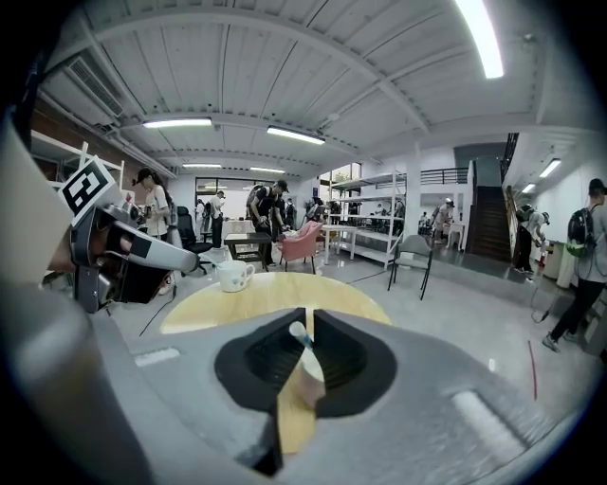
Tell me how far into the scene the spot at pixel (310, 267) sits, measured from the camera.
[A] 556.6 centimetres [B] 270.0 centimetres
B
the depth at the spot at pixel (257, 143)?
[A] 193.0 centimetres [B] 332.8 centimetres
B
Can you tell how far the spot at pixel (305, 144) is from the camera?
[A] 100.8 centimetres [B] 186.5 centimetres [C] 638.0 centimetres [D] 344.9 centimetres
D
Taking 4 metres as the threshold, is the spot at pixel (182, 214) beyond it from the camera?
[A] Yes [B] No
B
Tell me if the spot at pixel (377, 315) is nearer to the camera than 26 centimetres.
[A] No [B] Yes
A
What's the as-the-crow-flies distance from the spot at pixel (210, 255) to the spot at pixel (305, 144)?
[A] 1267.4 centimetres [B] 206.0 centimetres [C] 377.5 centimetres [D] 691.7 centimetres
C
